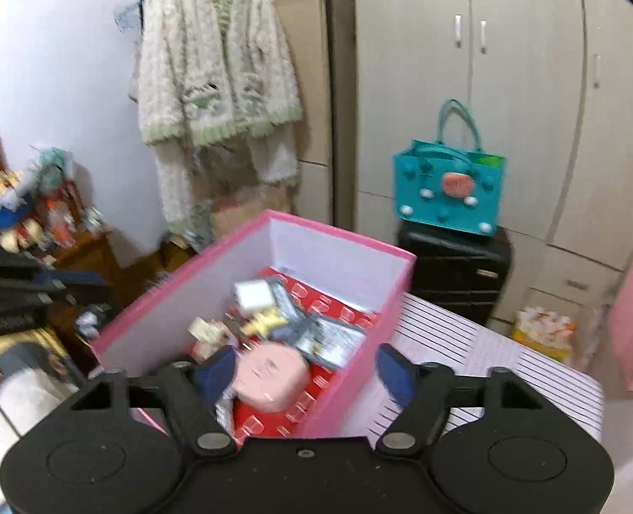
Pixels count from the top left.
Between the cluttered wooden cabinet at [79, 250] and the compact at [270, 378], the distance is 97.3 cm.
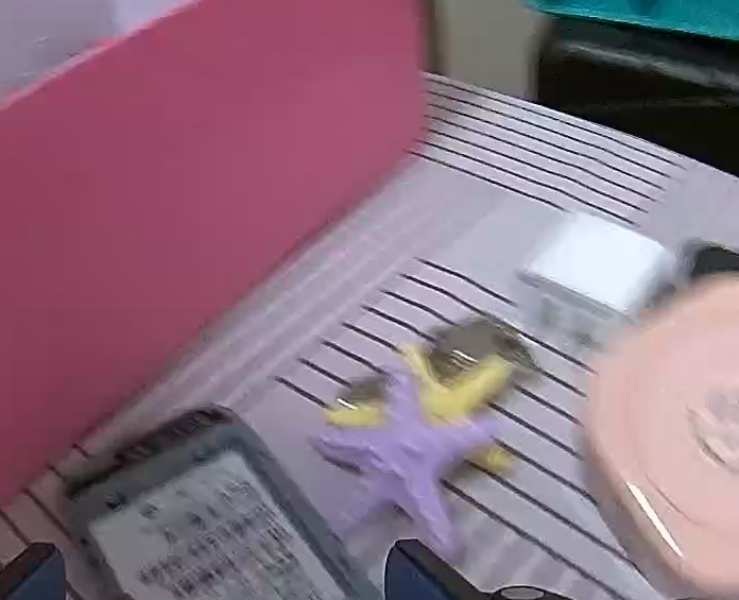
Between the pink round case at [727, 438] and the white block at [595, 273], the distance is 8.3 cm.
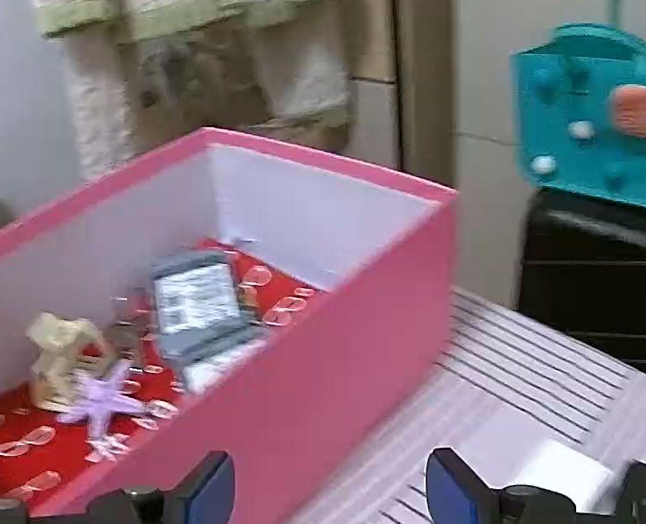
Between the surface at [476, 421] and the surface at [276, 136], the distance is 95.7 cm.
